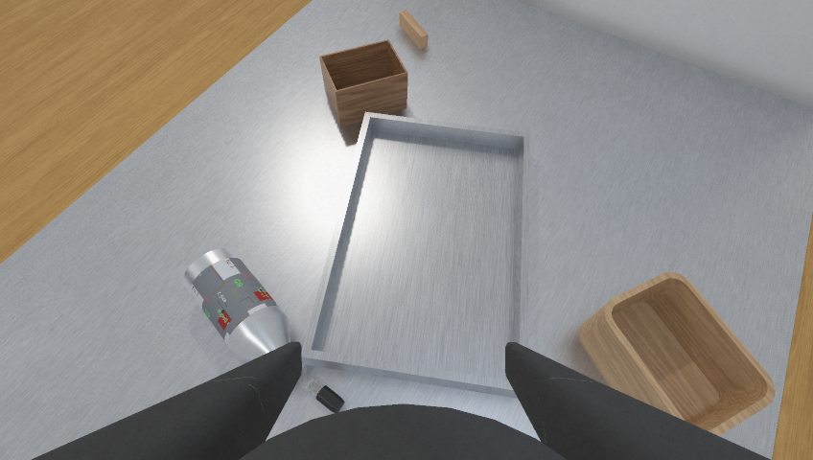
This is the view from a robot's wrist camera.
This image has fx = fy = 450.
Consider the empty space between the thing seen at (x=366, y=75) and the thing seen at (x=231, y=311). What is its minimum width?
about 23cm
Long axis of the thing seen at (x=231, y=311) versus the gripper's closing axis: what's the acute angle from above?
about 48°
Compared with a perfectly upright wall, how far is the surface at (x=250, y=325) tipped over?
about 87°
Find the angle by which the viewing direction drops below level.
about 60°
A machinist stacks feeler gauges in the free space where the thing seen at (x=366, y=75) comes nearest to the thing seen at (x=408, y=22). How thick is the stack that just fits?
about 8cm
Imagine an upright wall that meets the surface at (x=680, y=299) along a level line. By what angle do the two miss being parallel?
about 0°
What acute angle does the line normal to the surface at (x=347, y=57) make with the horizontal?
about 0°
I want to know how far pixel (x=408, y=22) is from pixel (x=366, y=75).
about 13cm
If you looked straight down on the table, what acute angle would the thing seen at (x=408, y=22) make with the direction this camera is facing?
about 32°
